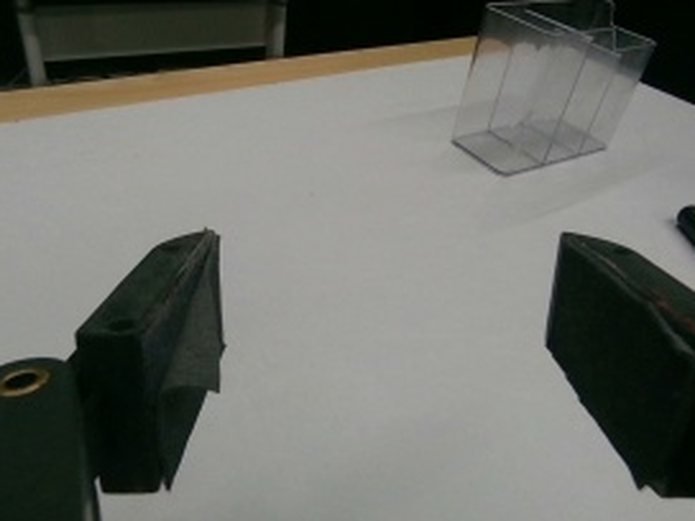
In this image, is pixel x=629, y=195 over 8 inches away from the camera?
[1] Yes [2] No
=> 1
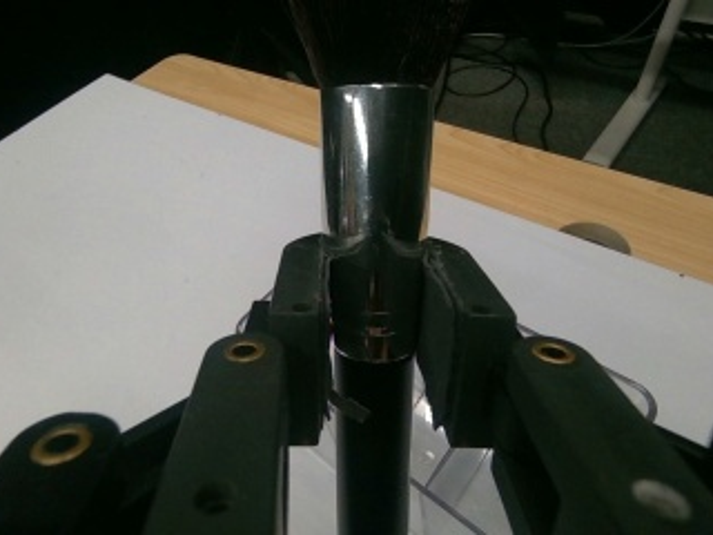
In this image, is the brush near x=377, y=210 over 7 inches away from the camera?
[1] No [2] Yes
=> 1
